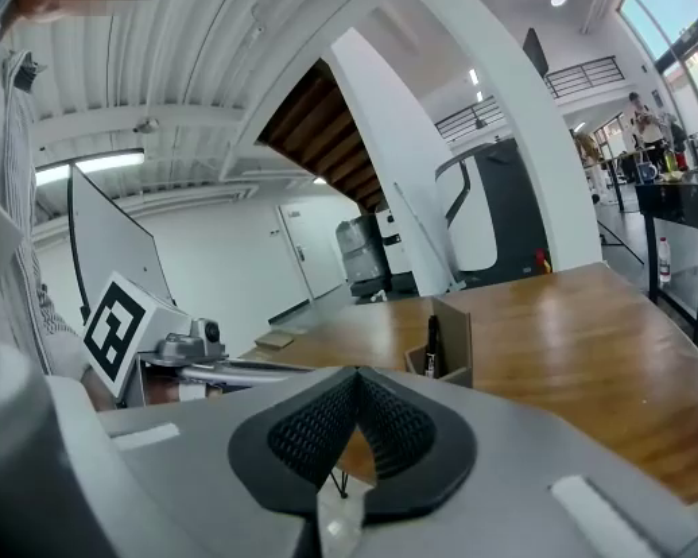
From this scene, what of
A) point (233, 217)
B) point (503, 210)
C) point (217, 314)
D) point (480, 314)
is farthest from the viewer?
point (233, 217)

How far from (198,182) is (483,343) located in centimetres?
380.1

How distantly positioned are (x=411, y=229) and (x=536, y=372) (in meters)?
1.14

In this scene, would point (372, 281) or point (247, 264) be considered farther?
point (247, 264)

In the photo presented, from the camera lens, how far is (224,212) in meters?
2.96

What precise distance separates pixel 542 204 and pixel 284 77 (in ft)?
6.80

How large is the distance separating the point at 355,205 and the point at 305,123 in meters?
3.09

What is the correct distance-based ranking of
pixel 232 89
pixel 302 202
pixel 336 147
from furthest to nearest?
pixel 302 202, pixel 336 147, pixel 232 89

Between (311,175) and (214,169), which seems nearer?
(214,169)

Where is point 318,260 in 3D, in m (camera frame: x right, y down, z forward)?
(-0.615, -0.363, 4.082)

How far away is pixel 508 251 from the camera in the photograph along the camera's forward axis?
1.07m

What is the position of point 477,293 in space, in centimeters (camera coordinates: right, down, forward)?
(38.3, 4.8, 54.5)

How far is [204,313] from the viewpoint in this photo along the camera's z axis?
8.545 feet

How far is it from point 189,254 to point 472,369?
3459 mm

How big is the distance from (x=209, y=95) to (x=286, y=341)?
2.78 m

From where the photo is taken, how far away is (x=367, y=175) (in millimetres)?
2674

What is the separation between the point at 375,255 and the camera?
2487 millimetres

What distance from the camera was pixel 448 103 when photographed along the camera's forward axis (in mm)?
4336

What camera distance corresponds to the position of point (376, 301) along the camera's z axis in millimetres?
1958

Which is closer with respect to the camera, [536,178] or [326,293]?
[536,178]

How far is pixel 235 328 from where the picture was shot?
2.87 m

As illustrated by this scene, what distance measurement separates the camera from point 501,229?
3.487 ft

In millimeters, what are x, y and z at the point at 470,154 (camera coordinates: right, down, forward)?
(777, -788, 1032)
